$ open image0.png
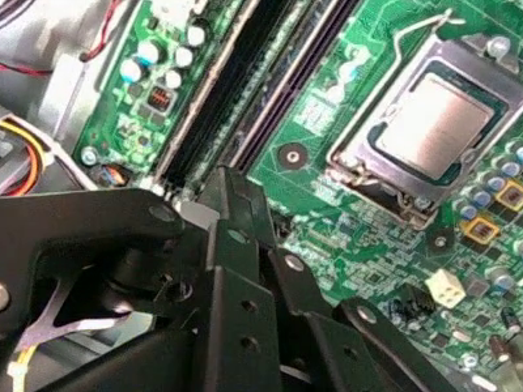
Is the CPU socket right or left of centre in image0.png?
right
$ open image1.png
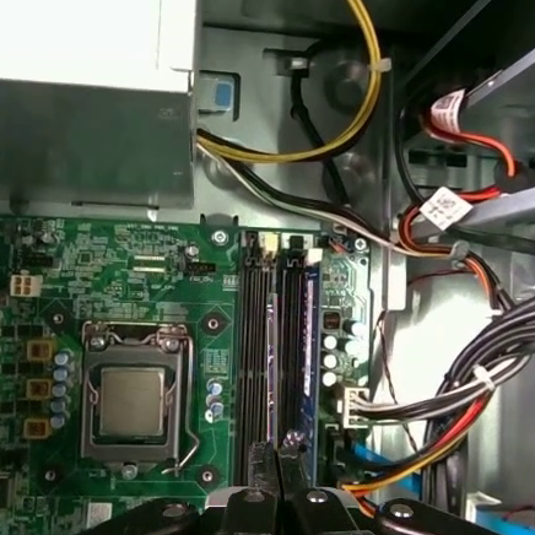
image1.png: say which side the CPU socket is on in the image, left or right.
left
